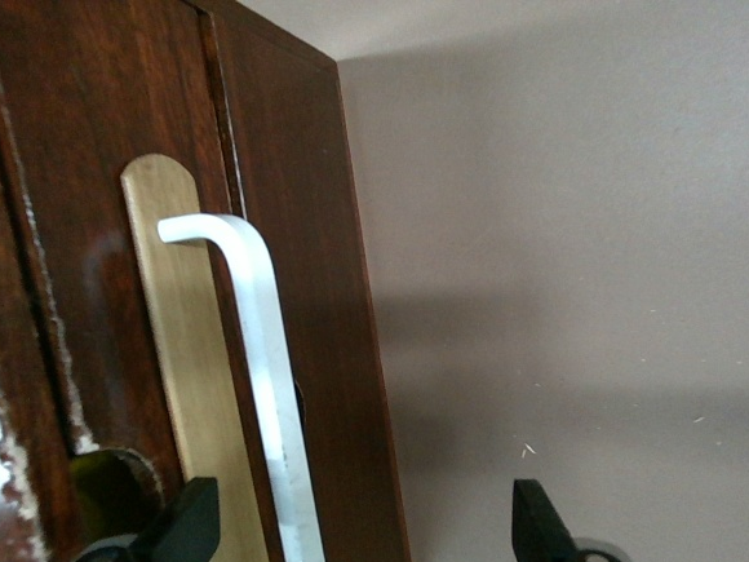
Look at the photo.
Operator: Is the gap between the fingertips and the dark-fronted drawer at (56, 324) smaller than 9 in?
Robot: yes
